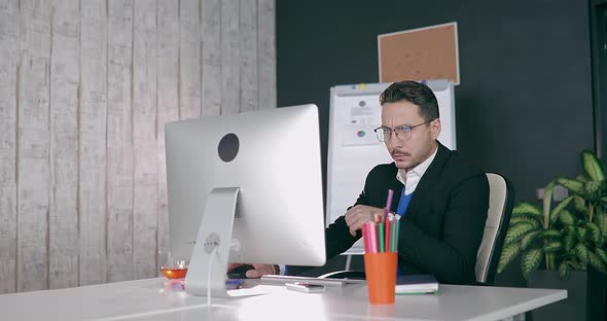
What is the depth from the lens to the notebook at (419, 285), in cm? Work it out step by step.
Edge pixels: (395, 284), (438, 284)
True span across the line of sight: about 10.2 cm
Span in pixels = 438 - 395 = 43 px
Focal length: about 700 px
Depth = focal length * true span / span in pixels = 700 * 10.2 / 43 = 166.0 cm
